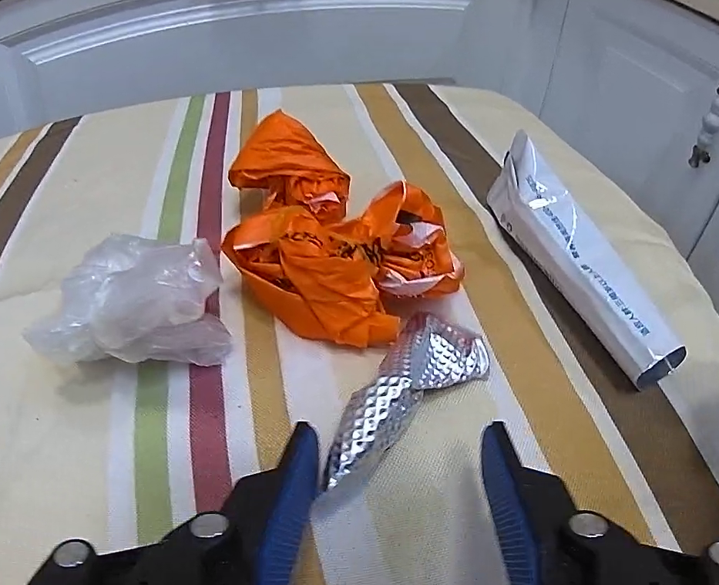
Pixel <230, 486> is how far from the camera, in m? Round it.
0.13 meters
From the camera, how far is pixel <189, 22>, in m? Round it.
0.47 meters
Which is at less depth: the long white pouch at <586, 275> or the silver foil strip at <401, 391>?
the silver foil strip
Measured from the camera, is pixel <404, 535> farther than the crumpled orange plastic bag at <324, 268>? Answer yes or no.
no
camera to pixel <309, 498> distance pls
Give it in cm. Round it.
11 centimeters
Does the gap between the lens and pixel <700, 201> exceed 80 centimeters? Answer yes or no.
no
